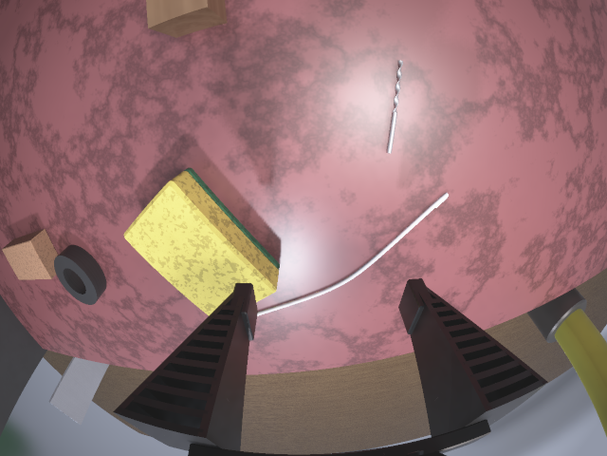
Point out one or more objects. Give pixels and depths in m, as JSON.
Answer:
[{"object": "sponge", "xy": [200, 244], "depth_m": 0.141}, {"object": "box", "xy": [31, 256], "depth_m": 0.157}]

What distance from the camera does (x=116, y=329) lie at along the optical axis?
0.776ft

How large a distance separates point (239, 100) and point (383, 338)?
232mm

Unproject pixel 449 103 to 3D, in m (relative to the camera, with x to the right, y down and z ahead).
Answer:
(0.088, -0.075, 0.126)

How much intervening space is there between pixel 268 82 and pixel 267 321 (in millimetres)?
183

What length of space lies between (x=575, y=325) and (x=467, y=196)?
306 mm

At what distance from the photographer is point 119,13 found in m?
0.094

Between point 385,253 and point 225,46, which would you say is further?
point 385,253

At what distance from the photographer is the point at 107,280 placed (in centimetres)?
19.8

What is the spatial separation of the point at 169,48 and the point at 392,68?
129mm

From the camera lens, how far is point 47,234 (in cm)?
17.4

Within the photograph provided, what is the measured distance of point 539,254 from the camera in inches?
7.11

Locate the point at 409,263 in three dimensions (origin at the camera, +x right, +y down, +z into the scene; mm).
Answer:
(79, 27, 182)

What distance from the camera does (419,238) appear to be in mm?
172

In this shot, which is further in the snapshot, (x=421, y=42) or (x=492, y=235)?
(x=492, y=235)

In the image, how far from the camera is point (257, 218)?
16.5 centimetres

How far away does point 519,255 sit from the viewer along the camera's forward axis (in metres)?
0.181
